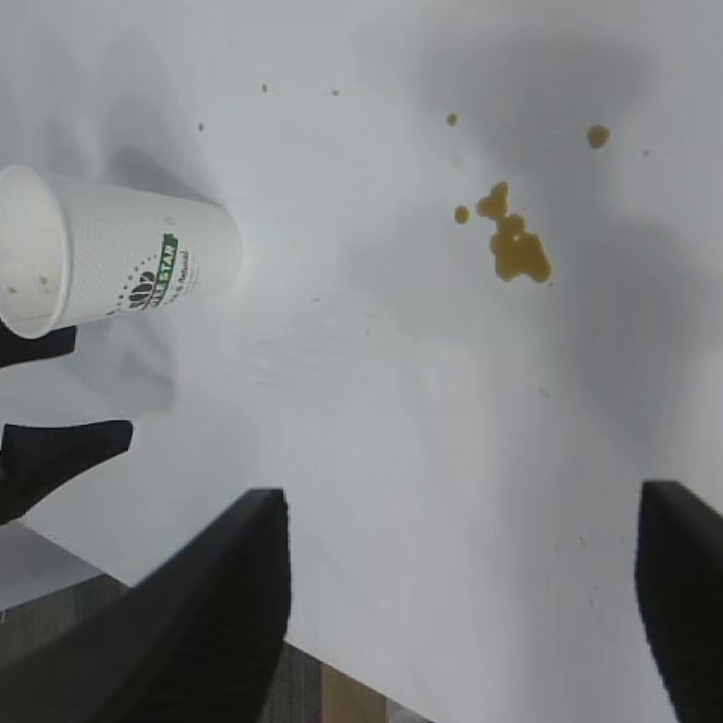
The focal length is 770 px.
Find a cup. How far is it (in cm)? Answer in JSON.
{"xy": [79, 252], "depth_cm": 33.1}
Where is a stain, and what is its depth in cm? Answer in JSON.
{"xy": [598, 134], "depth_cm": 32.7}
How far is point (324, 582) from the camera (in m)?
0.422
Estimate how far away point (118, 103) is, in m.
0.510
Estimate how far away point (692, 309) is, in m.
0.308
